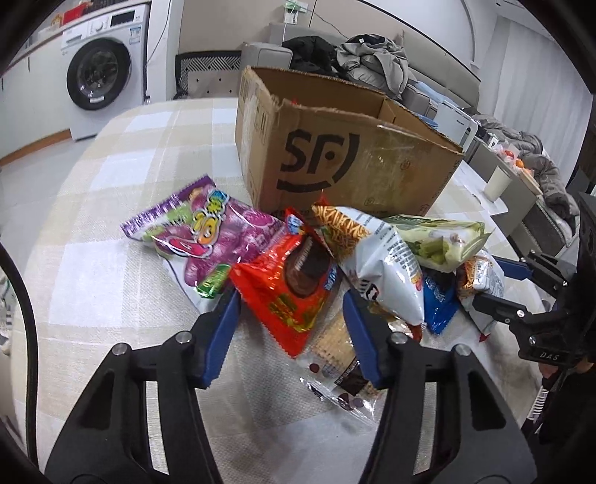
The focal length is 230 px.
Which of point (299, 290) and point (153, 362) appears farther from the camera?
point (299, 290)

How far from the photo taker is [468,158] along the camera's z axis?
3.911ft

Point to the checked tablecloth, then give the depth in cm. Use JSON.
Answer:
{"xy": [111, 208], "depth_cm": 20.7}

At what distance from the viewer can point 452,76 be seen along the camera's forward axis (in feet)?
6.86

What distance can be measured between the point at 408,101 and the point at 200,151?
87.02 inches

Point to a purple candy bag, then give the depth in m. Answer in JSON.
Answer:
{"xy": [201, 238], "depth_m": 0.176}

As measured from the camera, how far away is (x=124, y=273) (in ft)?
0.54

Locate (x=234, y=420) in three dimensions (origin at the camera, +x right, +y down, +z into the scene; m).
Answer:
(-0.039, 0.126, 0.114)

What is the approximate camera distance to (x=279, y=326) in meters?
0.15

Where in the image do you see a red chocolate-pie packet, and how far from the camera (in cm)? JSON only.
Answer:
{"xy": [291, 286], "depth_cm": 15.4}

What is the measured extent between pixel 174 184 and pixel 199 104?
33.1 cm

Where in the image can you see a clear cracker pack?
[335,357]

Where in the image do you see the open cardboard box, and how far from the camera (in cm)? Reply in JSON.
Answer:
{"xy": [354, 159], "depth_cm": 19.0}

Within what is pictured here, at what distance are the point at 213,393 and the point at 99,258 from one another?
0.17 m

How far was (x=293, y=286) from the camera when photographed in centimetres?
15.5

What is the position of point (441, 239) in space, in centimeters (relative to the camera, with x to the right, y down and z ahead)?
(11.9, 0.4, 15.5)

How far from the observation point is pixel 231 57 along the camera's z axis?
169.0 centimetres

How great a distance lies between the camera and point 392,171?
208mm

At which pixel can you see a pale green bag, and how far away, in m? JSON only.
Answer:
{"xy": [440, 242], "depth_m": 0.157}

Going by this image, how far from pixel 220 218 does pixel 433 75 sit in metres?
3.46

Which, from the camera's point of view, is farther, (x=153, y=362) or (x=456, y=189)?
(x=456, y=189)

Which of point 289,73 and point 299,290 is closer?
point 299,290

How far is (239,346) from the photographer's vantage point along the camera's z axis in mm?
153
